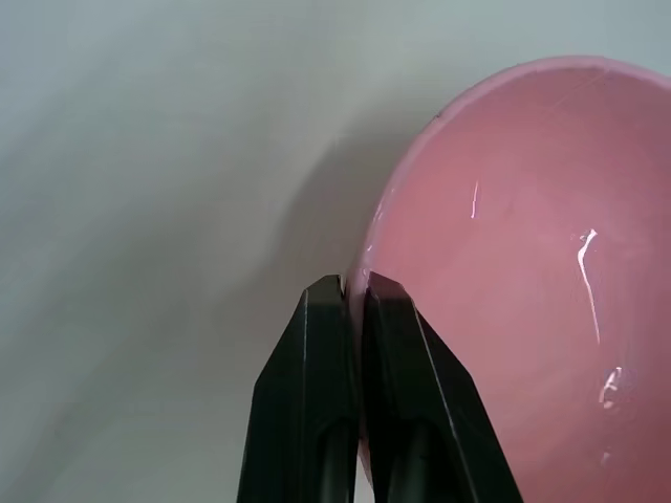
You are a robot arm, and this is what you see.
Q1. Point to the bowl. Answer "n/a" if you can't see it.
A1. (525, 284)

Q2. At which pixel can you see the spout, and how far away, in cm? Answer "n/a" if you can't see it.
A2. n/a

